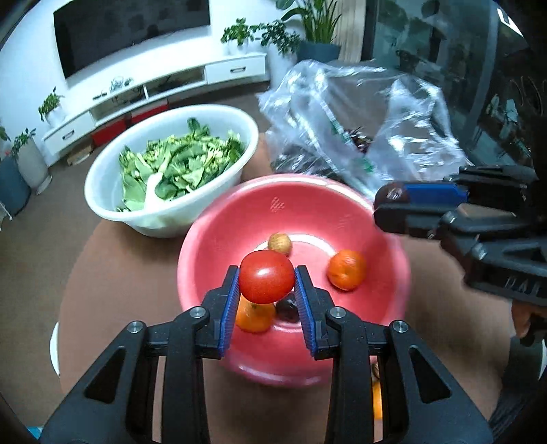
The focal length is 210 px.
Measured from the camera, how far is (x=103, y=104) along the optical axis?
1188 mm

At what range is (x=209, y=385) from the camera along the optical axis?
0.463ft

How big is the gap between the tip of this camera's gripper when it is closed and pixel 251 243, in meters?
0.096

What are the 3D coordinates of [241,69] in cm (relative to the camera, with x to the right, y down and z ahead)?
(-21.1, -123.8, 142.0)

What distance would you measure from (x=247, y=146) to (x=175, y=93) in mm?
1640

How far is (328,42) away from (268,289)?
2.223 metres

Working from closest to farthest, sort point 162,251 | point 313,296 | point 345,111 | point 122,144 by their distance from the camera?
point 313,296
point 162,251
point 122,144
point 345,111

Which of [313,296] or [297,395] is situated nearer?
[313,296]

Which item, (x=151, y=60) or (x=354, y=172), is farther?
(x=151, y=60)

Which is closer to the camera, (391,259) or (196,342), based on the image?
(196,342)

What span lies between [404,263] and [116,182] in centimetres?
36.3

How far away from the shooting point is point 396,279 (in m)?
0.149

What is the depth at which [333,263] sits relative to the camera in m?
0.189

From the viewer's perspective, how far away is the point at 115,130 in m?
1.347

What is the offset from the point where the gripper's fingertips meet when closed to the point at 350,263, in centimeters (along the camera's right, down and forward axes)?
(7.7, 0.5, 5.0)

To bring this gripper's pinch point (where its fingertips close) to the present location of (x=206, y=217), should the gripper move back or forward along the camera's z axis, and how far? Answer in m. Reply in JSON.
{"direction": "forward", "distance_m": 0.057}

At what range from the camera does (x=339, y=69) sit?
23.9 centimetres

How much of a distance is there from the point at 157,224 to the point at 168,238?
52mm

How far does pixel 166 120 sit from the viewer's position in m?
0.291

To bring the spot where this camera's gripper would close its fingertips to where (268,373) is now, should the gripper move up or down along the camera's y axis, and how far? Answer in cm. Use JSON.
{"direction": "down", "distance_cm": 6.3}

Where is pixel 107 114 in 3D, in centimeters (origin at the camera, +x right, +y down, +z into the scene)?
(-134.2, -88.2, 122.8)

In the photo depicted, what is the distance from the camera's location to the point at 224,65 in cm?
133.1

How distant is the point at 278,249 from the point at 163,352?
0.155 m

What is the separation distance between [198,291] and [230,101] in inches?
72.55

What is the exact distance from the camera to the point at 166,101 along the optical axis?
1.445 metres

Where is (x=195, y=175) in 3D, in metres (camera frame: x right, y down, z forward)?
(-0.080, -0.050, 0.225)

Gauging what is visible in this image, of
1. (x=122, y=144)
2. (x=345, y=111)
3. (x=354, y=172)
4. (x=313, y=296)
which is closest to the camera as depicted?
(x=313, y=296)
